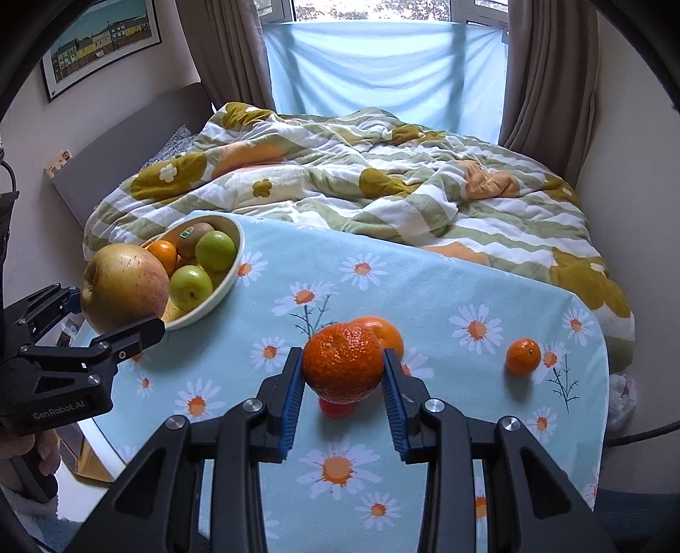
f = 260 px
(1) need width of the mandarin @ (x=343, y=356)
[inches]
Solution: 1.4 inches
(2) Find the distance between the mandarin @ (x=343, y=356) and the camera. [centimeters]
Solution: 10.6 centimeters
